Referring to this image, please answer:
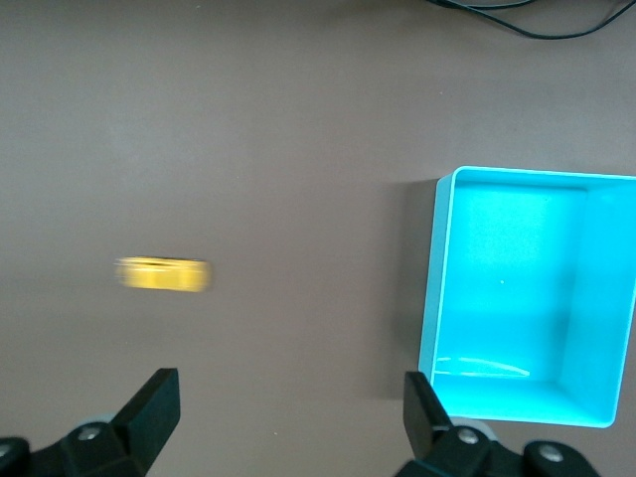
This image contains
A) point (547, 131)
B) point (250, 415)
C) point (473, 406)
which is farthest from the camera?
point (250, 415)

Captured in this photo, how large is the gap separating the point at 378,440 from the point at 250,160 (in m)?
0.479

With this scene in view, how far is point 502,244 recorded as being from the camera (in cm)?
56.7

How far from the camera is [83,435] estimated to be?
104 millimetres

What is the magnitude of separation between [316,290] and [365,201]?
0.153 metres

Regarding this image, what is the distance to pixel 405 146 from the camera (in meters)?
0.557

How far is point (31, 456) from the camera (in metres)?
0.105

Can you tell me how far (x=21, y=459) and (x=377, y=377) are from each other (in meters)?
0.548

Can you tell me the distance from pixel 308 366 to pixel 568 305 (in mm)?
405

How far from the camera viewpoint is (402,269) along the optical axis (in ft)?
1.894

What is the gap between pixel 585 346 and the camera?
0.540 meters

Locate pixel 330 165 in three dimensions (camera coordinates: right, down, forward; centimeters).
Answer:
(1.5, -10.9, 56.2)

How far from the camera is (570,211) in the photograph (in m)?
0.560

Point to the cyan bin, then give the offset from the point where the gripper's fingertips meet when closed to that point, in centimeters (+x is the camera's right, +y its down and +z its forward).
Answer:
[435,298], offset (16.3, 1.8, 34.3)

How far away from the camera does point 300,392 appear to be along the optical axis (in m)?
0.602

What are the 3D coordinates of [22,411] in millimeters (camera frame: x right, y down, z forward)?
(-480, 277, 615)

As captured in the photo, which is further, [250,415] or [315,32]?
[250,415]

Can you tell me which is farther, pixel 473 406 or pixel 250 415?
pixel 250 415
